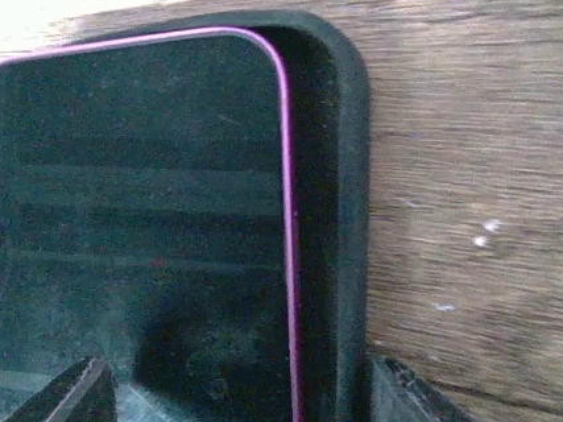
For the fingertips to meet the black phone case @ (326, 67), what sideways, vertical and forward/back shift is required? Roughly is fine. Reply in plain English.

You'd move 14 millimetres to the right, 56 millimetres up and 13 millimetres forward.

